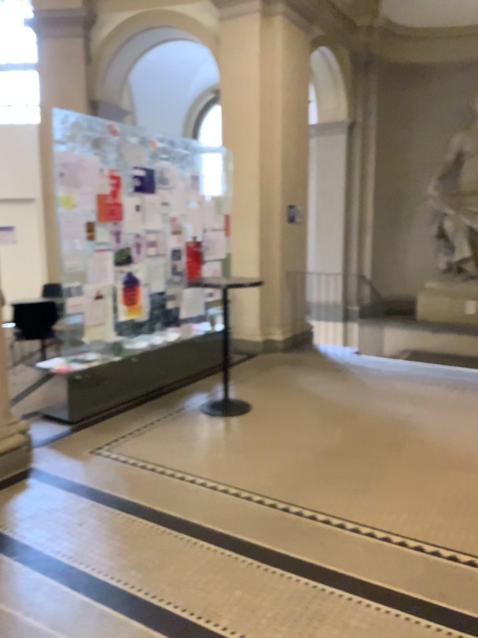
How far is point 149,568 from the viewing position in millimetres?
2445

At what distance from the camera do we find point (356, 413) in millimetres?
4453

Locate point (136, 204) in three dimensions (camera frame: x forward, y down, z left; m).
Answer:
(4.69, -0.98, 0.90)

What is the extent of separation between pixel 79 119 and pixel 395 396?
11.6 ft

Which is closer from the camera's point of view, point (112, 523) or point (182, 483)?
point (112, 523)

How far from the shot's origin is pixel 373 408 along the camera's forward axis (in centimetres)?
455

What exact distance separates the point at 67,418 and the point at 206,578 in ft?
7.33

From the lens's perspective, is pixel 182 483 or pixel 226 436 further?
pixel 226 436

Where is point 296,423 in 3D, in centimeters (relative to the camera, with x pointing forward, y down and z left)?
(427, 85, -45)

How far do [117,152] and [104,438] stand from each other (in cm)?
230

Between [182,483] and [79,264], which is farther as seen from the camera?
[79,264]

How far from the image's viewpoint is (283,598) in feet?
7.38

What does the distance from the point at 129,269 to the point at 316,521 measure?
2755mm

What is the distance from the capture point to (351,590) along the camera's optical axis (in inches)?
90.0

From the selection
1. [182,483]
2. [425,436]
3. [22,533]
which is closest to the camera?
[22,533]

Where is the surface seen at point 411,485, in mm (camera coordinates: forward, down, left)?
(3215, 1010, -1023)

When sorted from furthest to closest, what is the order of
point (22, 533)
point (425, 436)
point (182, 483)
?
point (425, 436), point (182, 483), point (22, 533)

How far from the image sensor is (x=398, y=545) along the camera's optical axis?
261 cm

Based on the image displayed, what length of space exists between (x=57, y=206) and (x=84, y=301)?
0.75 meters

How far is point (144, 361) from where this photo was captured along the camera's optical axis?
4.93 m

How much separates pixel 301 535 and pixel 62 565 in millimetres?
1150

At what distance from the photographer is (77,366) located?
430cm

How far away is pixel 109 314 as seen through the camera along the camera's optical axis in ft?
15.0
